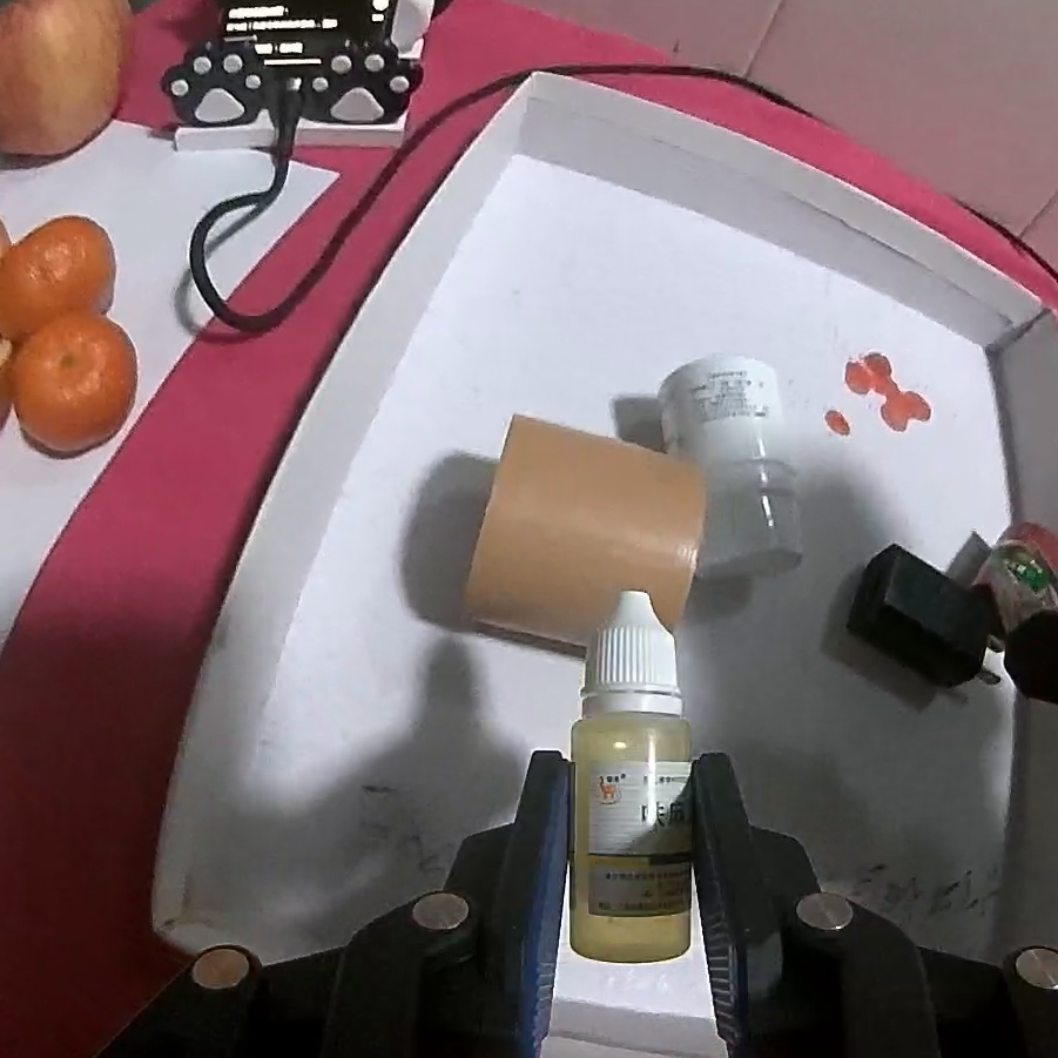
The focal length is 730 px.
I need the width of the dropper bottle. (Unit: mm) -> 19
Estimate depth: the white tray. (Unit: mm) -> 207
Please give distance of the white tray @ x=446, y=226 from the dropper bottle @ x=631, y=792. (Unit: mm) -> 189
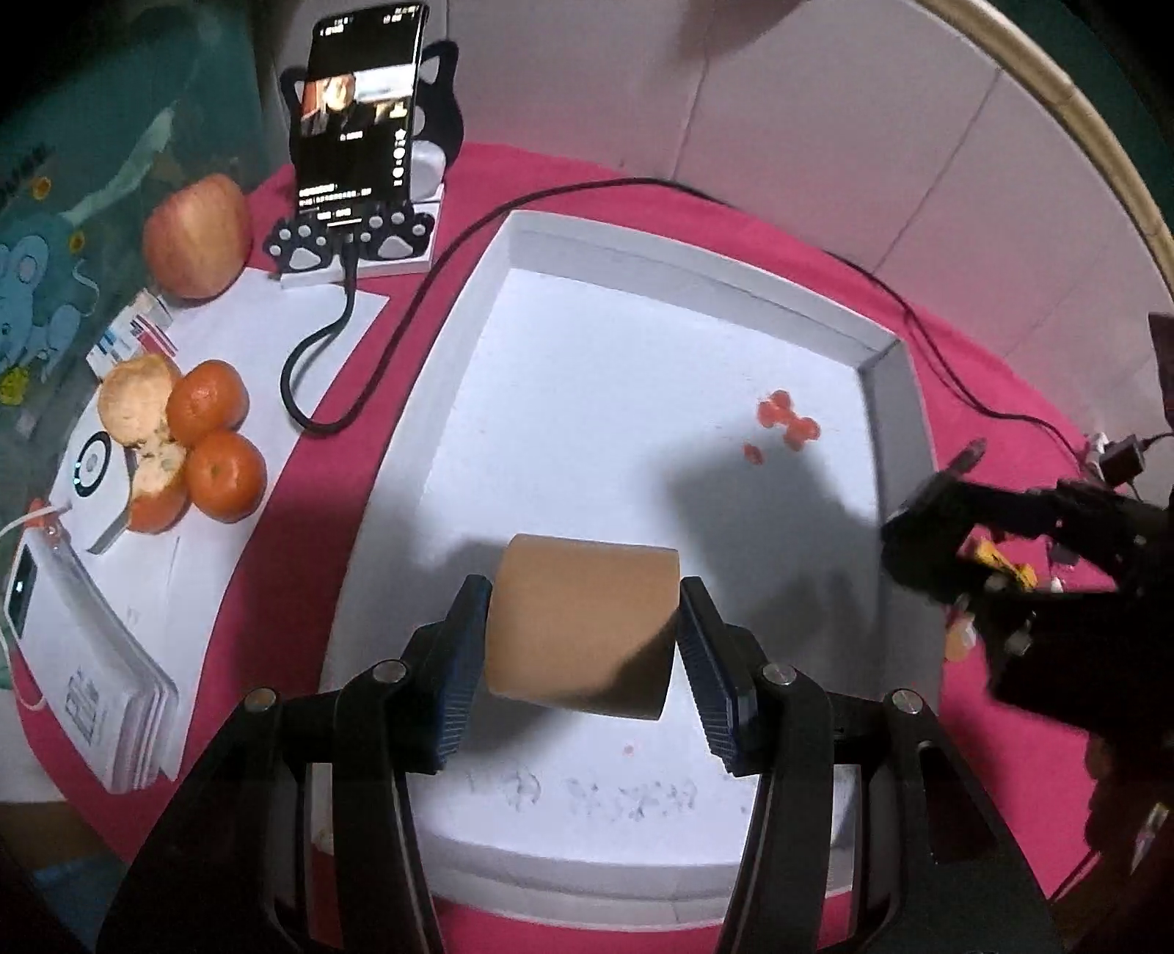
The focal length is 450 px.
I need the width of the brown tape roll. (Unit: mm) -> 46
Estimate depth: the phone. (Unit: mm) -> 175
Please give distance of the phone @ x=360, y=125 from the brown tape roll @ x=584, y=627. (Unit: mm) -> 278
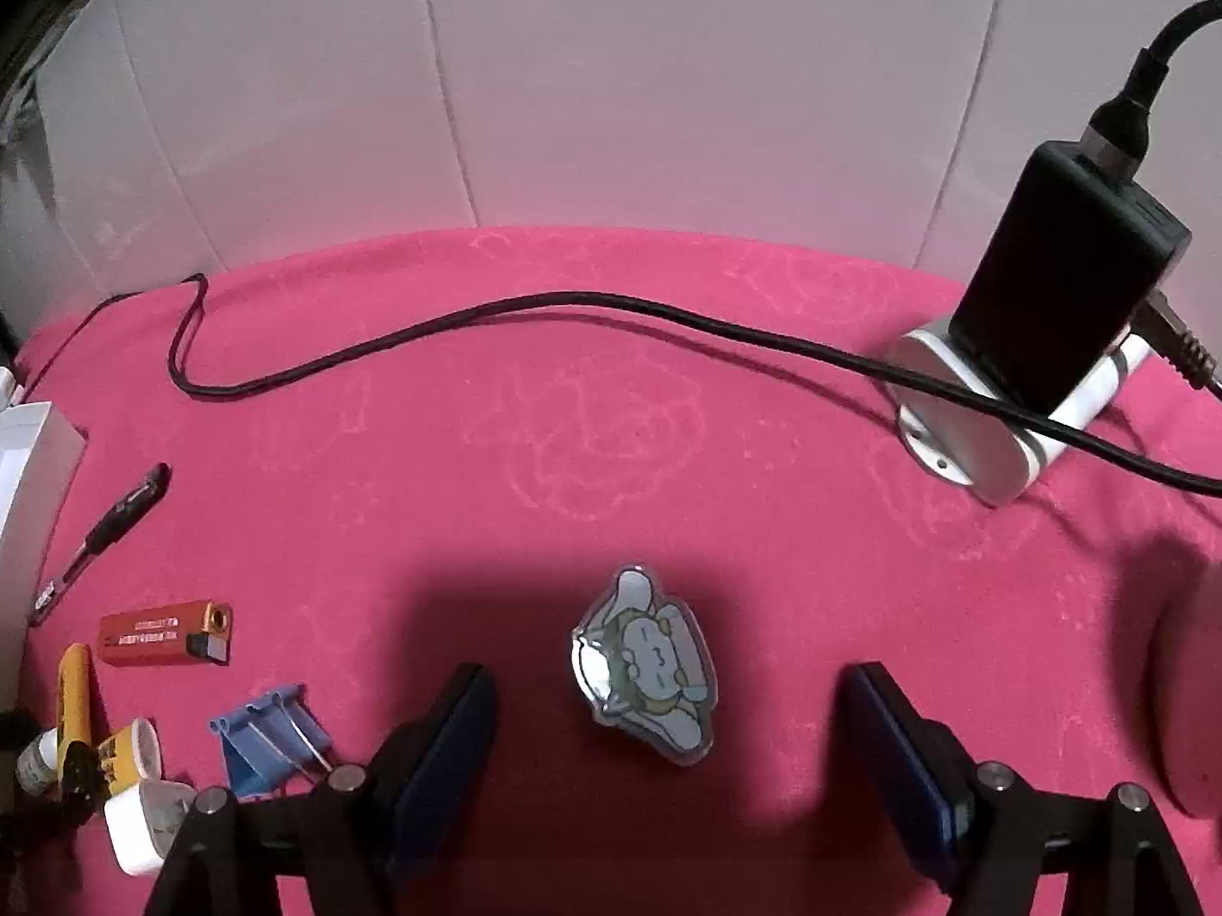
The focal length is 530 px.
I need the width of the flat cartoon badge. (Unit: mm) -> 35
Estimate depth: the blue binder clip. (Unit: mm) -> 90
Please give distance of the blue binder clip @ x=266, y=736 from the flat cartoon badge @ x=645, y=658. (Unit: mm) -> 94
